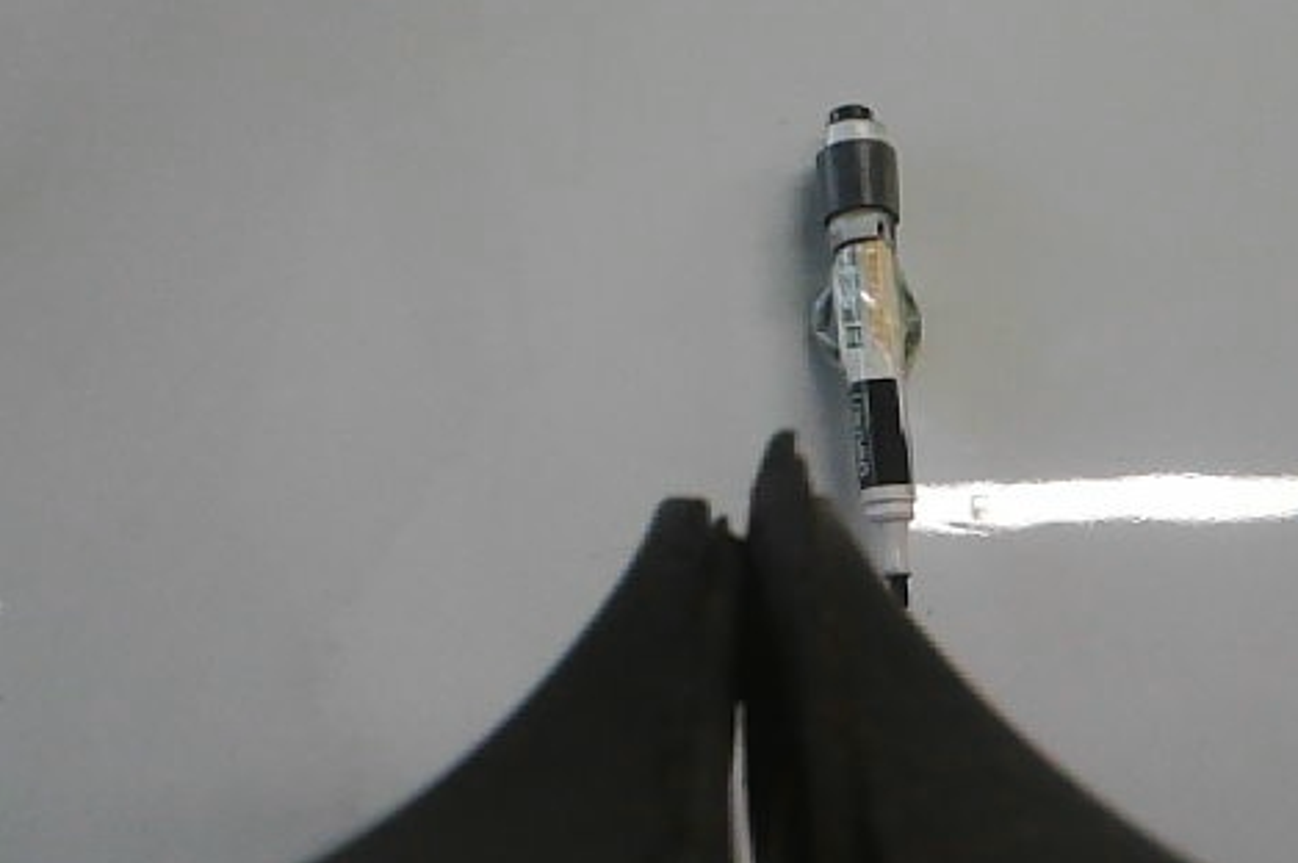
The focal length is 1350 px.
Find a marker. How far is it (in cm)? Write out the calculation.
Pixel: (862, 308)
Endpoints: (864, 106), (864, 518)
Span in pixels = 518 - 106 = 412 px
Actual span ~ 11.4 cm
Depth = focal length * actual span / span in pixels = 1350 * 11.4 / 412 = 37.4 cm
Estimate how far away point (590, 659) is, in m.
0.092
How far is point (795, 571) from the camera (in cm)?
10.6
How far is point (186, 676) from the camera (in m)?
0.366
